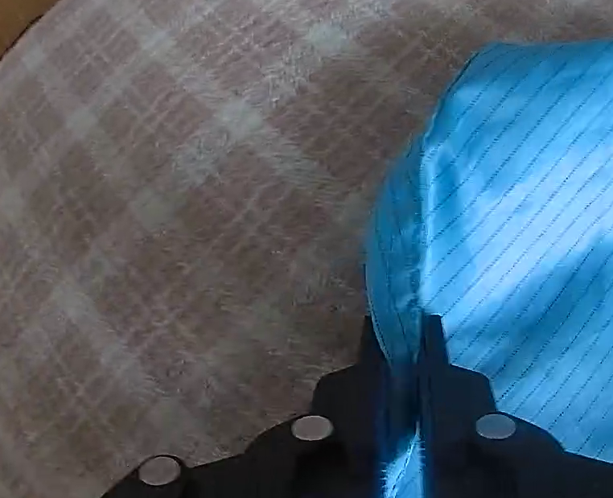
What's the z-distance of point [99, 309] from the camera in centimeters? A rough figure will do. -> 15
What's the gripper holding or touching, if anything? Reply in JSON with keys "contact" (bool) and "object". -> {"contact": true, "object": "blue striped cloth"}
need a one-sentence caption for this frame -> A black gripper pinches the edge of a shiny blue striped cloth over a brown plaid surface.
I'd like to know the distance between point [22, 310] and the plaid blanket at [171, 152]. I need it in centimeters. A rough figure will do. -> 8
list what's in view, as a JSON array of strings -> ["blue striped cloth", "brown plaid fabric surface", "black gripper fingers"]
